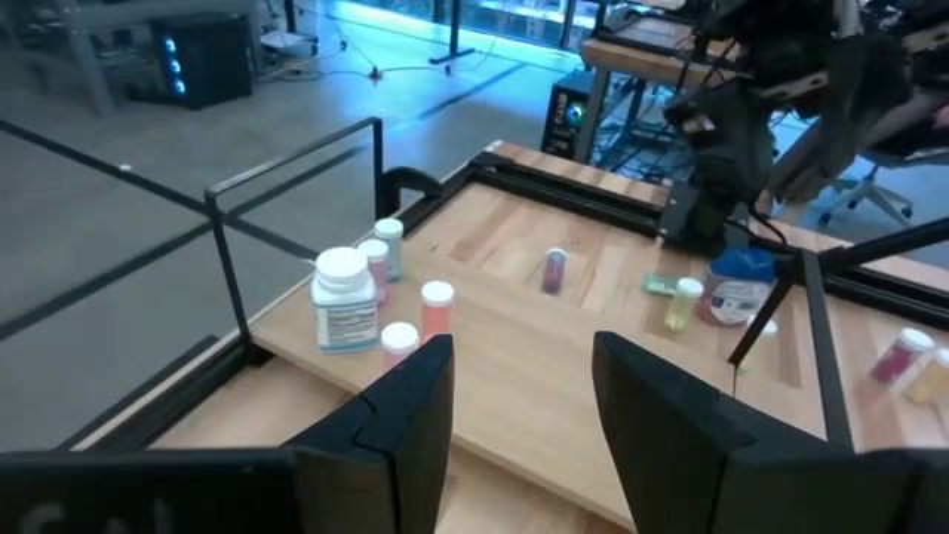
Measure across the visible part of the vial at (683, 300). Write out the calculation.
Actual span ≈ 6.4 cm
Endpoints: (671, 330), (693, 280)
Span in pixels = sqrt((693 - 671)^2 + (330 - 280)^2) = 55 px
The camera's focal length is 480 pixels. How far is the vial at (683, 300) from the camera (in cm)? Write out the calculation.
Depth = focal length * actual span / span in pixels = 480 * 6.4 / 55 = 55.9 cm
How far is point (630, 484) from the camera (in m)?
0.085
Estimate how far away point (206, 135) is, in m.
2.774
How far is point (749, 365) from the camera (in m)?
0.519
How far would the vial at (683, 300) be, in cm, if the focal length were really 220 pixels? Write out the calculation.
Depth = focal length * actual span / span in pixels = 220 * 6.4 / 55 = 25.6 cm
